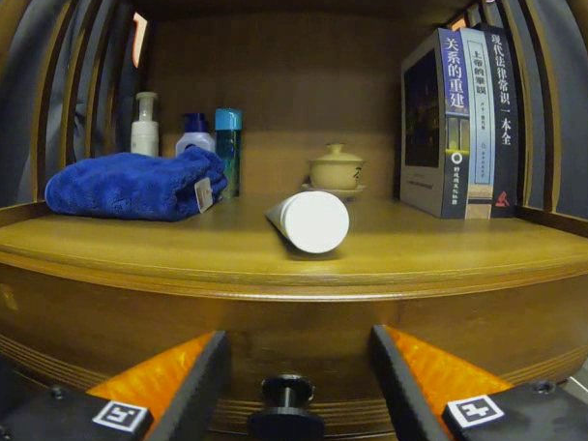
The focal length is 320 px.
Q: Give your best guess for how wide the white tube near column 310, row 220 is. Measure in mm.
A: Probably around 46 mm.
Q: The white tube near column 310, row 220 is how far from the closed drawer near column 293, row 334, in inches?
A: It's about 3.1 in.
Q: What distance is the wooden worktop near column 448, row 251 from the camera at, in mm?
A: Somewhere near 207 mm.
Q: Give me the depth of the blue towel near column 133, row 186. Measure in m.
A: Approximately 0.293 m.
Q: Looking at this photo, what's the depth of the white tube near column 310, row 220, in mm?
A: Close to 195 mm.
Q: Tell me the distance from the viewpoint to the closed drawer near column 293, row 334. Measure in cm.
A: The closed drawer near column 293, row 334 sits about 15.6 cm away.
